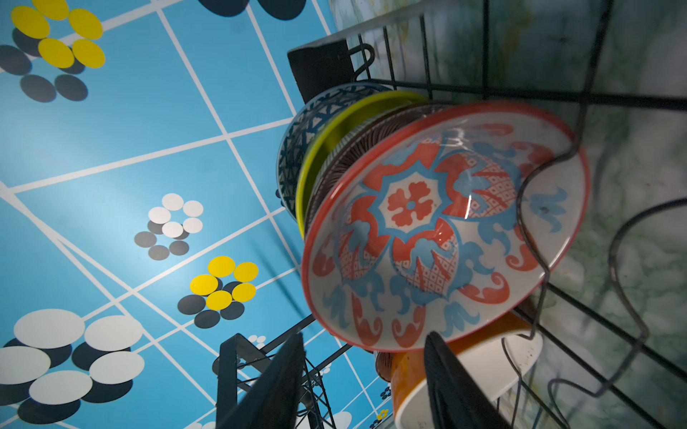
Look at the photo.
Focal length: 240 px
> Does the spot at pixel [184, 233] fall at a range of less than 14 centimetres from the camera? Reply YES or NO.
NO
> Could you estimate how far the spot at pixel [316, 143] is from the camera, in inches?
4.6 inches
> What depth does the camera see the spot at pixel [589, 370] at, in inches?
6.0 inches
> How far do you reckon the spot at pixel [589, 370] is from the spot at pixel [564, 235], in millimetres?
108 millimetres
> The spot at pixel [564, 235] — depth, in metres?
0.112 metres
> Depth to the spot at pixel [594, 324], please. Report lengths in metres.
0.134 metres
